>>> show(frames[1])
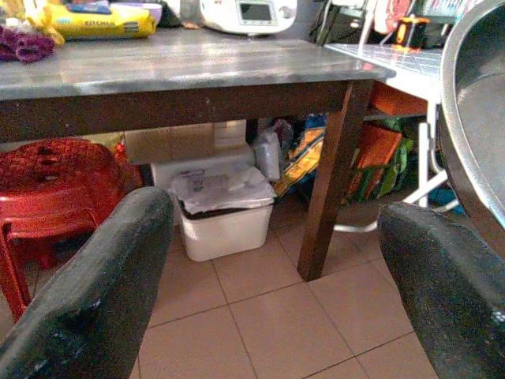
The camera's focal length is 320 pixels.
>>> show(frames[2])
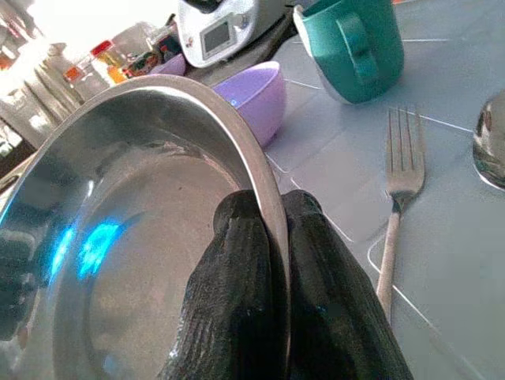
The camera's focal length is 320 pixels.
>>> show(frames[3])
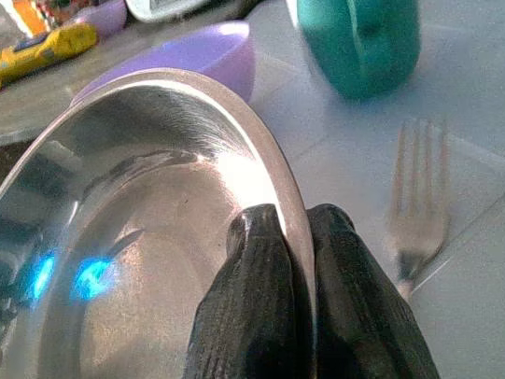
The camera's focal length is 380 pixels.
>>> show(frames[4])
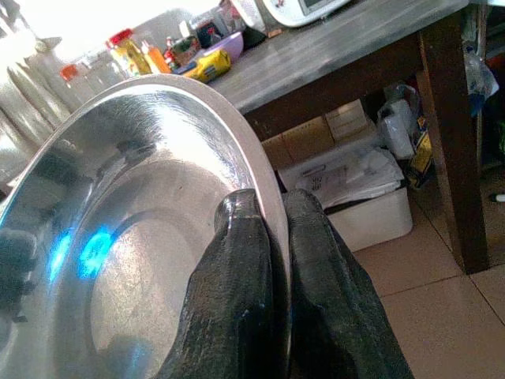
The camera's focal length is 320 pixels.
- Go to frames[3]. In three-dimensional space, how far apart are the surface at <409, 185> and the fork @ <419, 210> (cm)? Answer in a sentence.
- In the real scene, the surface at <409, 185> and the fork @ <419, 210> are separated by 1.9 centimetres, point to point.
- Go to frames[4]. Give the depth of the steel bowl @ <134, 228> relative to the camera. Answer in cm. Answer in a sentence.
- The camera is separated from the steel bowl @ <134, 228> by 15.7 centimetres.
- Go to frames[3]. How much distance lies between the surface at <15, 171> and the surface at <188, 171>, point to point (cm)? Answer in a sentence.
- The segment joining the surface at <15, 171> and the surface at <188, 171> has a length of 7.7 centimetres.
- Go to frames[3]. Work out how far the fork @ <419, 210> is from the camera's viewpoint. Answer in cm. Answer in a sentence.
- Looking through the camera, the fork @ <419, 210> is about 15.6 centimetres away.
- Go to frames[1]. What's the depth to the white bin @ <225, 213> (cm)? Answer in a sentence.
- The depth at the white bin @ <225, 213> is 99.9 centimetres.
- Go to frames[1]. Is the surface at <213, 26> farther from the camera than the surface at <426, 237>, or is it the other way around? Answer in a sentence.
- Comparing how far the surface at <213, 26> and the surface at <426, 237> are from the camera, the farther is the surface at <213, 26>.
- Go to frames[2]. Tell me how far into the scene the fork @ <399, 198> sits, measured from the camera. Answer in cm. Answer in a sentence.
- The depth of the fork @ <399, 198> is 18.1 centimetres.
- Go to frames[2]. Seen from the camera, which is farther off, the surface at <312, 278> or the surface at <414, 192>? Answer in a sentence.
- Between the surface at <414, 192> and the surface at <312, 278>, the one that lies farther from the camera is the surface at <414, 192>.
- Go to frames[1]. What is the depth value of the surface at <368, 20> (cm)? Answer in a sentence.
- Along the camera's viewing axis, the surface at <368, 20> is 95.8 centimetres out.
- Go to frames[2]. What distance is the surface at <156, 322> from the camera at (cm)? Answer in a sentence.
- The camera sees the surface at <156, 322> at a depth of 13.0 centimetres.
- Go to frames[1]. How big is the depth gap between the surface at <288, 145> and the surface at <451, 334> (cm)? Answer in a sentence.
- The extra depth of the surface at <288, 145> over the surface at <451, 334> is 110.5 centimetres.
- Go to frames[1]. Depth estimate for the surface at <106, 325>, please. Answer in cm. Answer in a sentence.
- Looking through the camera, the surface at <106, 325> is about 6.0 centimetres away.
